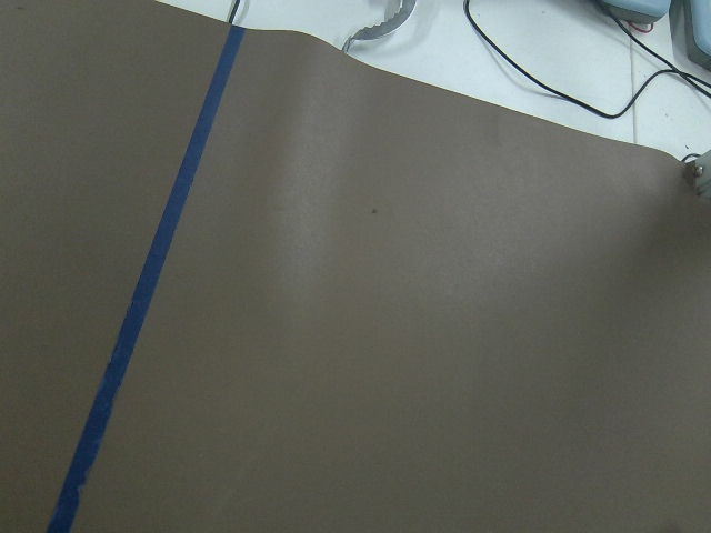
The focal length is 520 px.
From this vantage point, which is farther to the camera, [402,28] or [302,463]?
[402,28]

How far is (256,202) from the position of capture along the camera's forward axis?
0.322 metres

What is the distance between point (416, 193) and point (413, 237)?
0.033 m

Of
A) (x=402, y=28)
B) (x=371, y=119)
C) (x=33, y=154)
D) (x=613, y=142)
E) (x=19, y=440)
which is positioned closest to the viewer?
(x=19, y=440)

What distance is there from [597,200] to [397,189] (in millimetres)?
156

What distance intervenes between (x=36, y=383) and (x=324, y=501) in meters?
0.159

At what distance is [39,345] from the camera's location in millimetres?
265

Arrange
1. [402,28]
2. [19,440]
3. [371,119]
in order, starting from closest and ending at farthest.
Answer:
[19,440]
[371,119]
[402,28]

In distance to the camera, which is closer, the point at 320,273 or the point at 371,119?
the point at 320,273

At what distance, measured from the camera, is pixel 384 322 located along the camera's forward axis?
1.030ft

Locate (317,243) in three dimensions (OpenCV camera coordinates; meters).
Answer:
(-0.024, -0.016, 0.322)

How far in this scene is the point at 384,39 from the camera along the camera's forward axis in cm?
53.1

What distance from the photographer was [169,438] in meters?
0.265

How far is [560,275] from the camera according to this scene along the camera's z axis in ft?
1.160

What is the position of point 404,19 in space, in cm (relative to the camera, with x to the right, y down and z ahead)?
(4.9, -25.2, 51.9)

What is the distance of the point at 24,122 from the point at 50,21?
0.262 feet

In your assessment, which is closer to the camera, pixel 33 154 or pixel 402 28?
pixel 33 154

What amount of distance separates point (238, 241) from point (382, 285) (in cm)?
9.2

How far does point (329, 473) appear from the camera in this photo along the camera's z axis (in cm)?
27.6

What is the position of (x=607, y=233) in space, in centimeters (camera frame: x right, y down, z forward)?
(18.2, -2.6, 37.6)

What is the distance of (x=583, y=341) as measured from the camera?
1.110ft

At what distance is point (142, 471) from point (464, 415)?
0.177m

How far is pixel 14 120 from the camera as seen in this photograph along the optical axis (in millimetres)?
303
